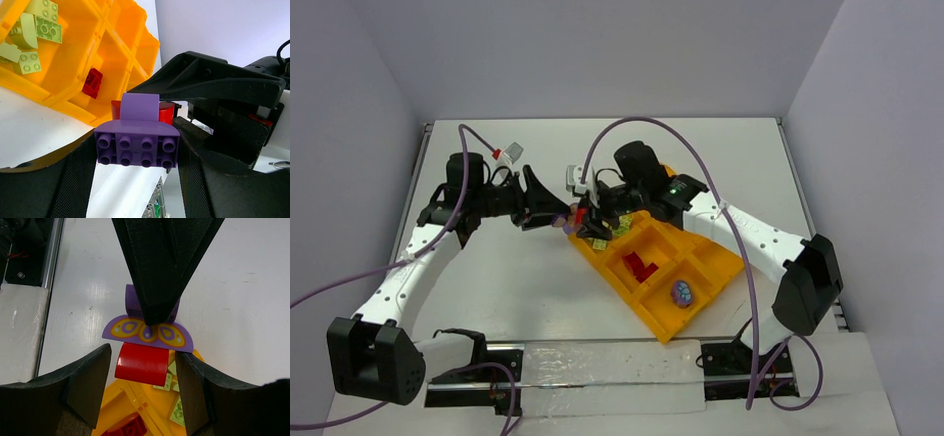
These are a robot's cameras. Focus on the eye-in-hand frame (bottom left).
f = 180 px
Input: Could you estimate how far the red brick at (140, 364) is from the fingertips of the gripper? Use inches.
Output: approx. 1.5 inches
